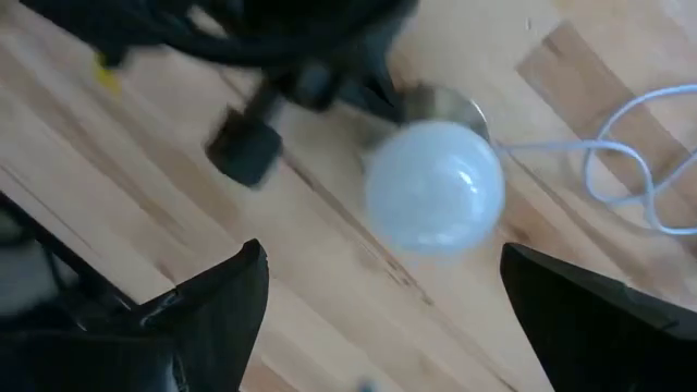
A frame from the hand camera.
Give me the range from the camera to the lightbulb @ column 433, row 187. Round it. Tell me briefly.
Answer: 15 centimeters from the camera.
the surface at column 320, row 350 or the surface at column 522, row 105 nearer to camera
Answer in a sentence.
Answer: It's the surface at column 522, row 105.
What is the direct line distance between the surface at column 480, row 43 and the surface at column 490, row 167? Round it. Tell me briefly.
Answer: Close to 15 centimeters.
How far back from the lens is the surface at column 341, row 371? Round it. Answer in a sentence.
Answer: The camera is 35 centimeters from the surface at column 341, row 371.
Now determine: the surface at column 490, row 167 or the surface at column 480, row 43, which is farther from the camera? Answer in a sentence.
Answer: That's the surface at column 480, row 43.
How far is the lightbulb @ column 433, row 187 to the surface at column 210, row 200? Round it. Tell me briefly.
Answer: roughly 24 centimeters
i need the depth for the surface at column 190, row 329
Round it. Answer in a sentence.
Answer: The surface at column 190, row 329 sits about 6 centimeters away.
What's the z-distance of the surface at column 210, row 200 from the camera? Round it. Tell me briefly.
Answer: Looks like 32 centimeters.
